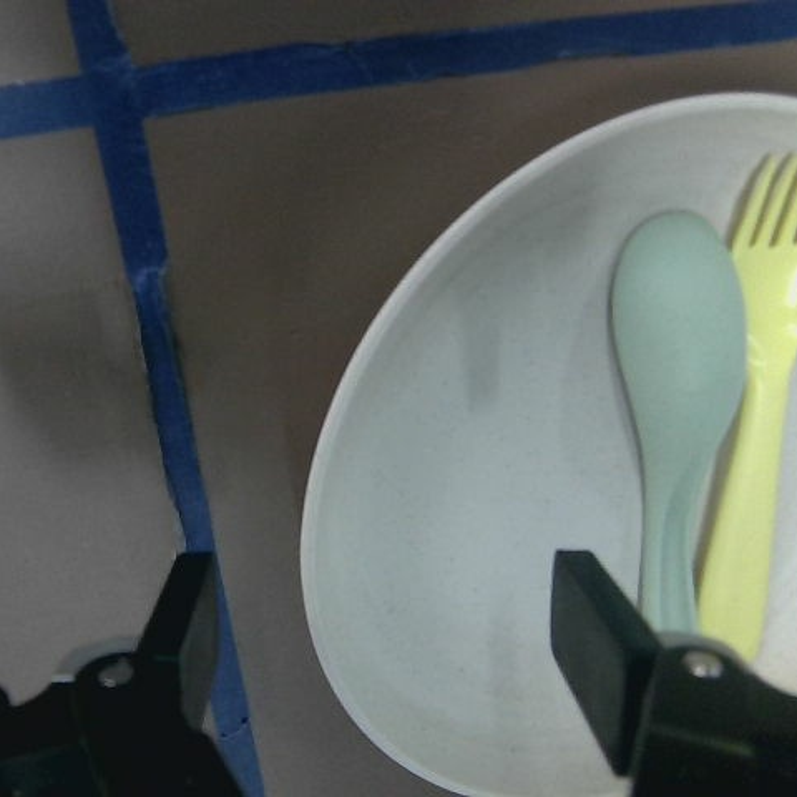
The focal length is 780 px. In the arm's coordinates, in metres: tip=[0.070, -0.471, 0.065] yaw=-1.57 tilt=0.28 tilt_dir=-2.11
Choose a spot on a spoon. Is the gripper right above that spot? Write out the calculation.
Spoon: at (676, 291)
Going straight down, the gripper lands at: (344, 501)
Gap right in the picture ≈ 0.087 m
Gap up in the picture ≈ 0.048 m
Picture right, in the arm's axes = (cos(yaw), sin(yaw)) = (cos(-1.57), sin(-1.57)) = (0.001, -1.000)
Picture up, in the arm's axes = (-sin(yaw), cos(yaw)) = (1.000, 0.001)
Move = gap right × picture right + gap up × picture up = 0.087 × (0.001, -1.000) + 0.048 × (1.000, 0.001) = (0.048, -0.087) m
New position = tip + move = (0.070, -0.471) + (0.048, -0.087) = (0.118, -0.558) m
Length of the move = √(0.048² + (-0.087)²) = 0.099 m
Lined up (within 0.02 m)? 0.099 ≥ 0.02, so no
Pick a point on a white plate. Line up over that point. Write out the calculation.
White plate: at (477, 455)
Going straight down, the gripper lands at: (344, 501)
Gap right in the picture ≈ 0.041 m
Gap up in the picture ≈ 0.003 m
Picture right, in the arm's axes = (cos(yaw), sin(yaw)) = (cos(-1.57), sin(-1.57)) = (0.001, -1.000)
Picture up, in the arm's axes = (-sin(yaw), cos(yaw)) = (1.000, 0.001)
Move = gap right × picture right + gap up × picture up = 0.041 × (0.001, -1.000) + 0.003 × (1.000, 0.001) = (0.003, -0.041) m
New position = tip + move = (0.070, -0.471) + (0.003, -0.041) = (0.073, -0.512) m
Length of the move = √(0.003² + (-0.041)²) = 0.041 m
Lined up to begin with (within 0.02 m)? 0.041 ≥ 0.02, so no
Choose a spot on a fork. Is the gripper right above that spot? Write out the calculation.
Fork: at (779, 233)
Going straight down, the gripper lands at: (344, 501)
Gap right in the picture ≈ 0.116 m
Gap up in the picture ≈ 0.060 m
Picture right, in the arm's axes = (cos(yaw), sin(yaw)) = (cos(-1.57), sin(-1.57)) = (0.001, -1.000)
Picture up, in the arm's axes = (-sin(yaw), cos(yaw)) = (1.000, 0.001)
Move = gap right × picture right + gap up × picture up = 0.116 × (0.001, -1.000) + 0.060 × (1.000, 0.001) = (0.060, -0.116) m
New position = tip + move = (0.070, -0.471) + (0.060, -0.116) = (0.130, -0.587) m
Length of the move = √(0.060² + (-0.116)²) = 0.131 m
Lined up (within 0.02 m)? 0.131 ≥ 0.02, so no
